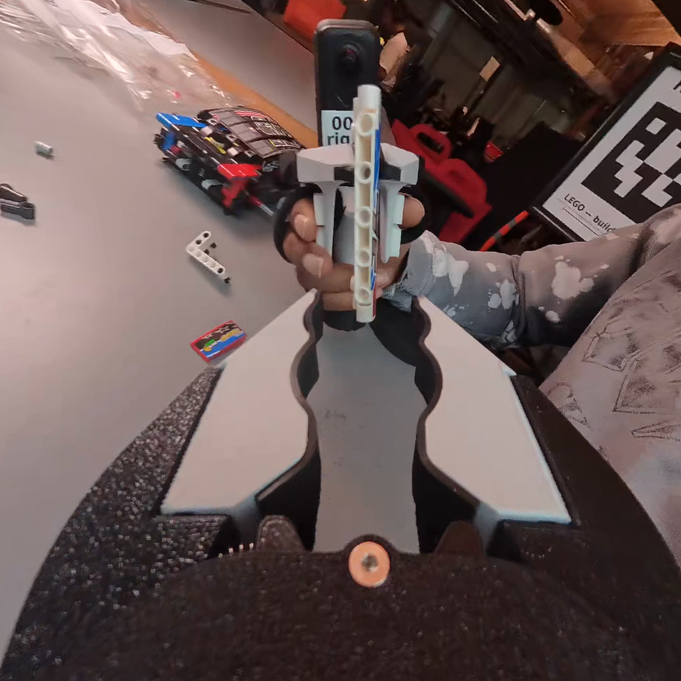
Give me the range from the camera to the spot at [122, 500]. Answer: Roughly 67 millimeters.
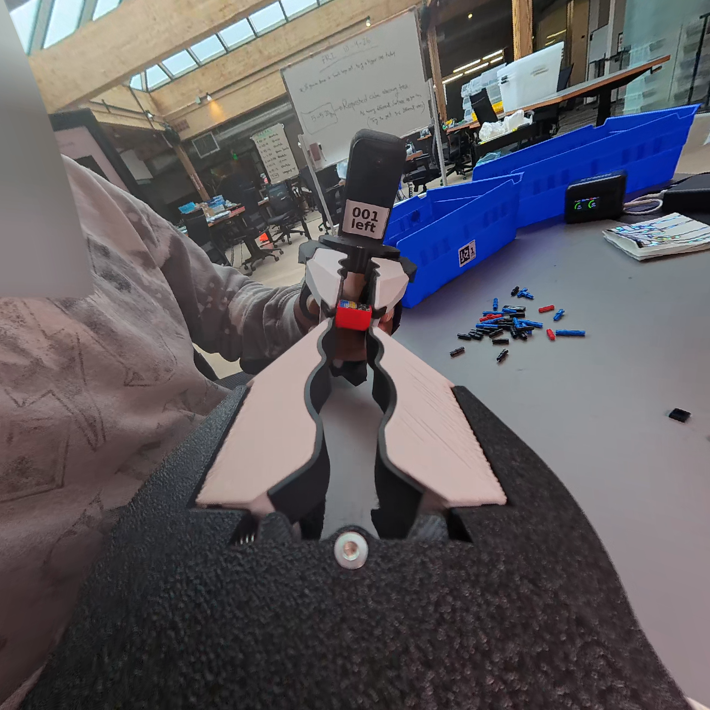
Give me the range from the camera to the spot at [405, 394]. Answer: Roughly 92 millimeters.
